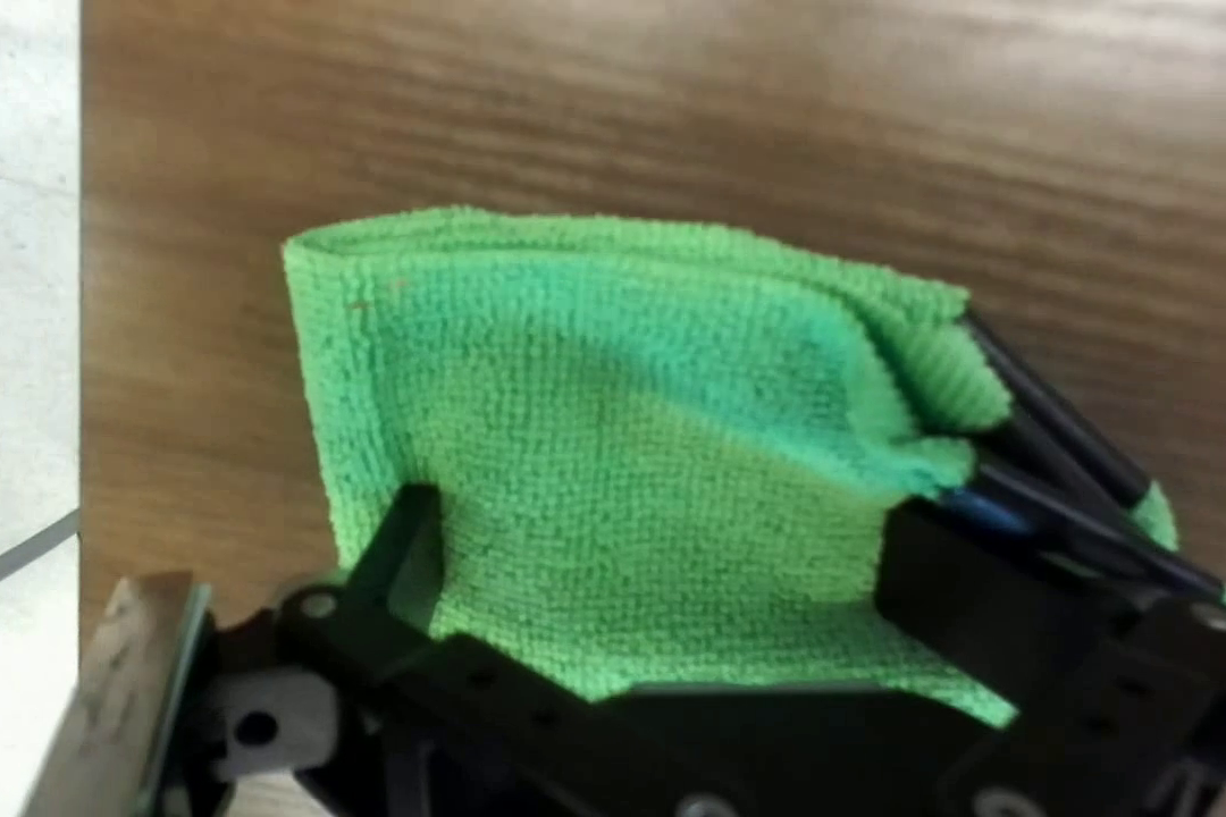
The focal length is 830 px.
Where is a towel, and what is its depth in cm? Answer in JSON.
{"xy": [673, 395], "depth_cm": 14.1}
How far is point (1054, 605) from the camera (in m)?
0.113
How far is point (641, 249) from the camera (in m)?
0.136
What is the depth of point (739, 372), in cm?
13.6
